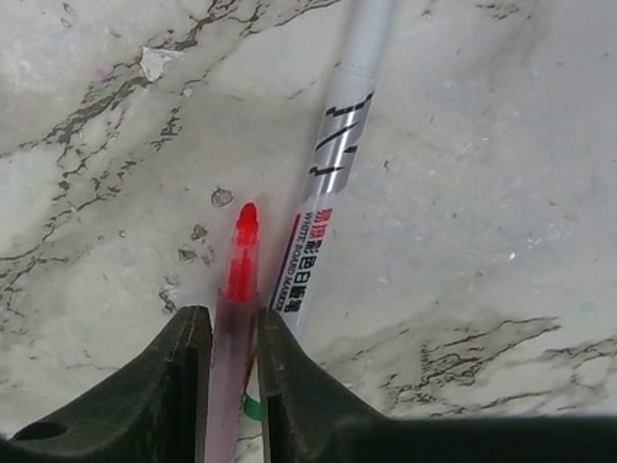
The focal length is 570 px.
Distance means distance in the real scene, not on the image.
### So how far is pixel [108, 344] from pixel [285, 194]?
7.0 cm

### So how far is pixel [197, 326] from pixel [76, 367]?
6.3 cm

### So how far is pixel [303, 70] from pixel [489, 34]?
4.4 cm

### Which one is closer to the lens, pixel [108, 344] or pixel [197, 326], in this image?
Pixel [197, 326]

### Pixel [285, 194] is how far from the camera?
15.1 cm

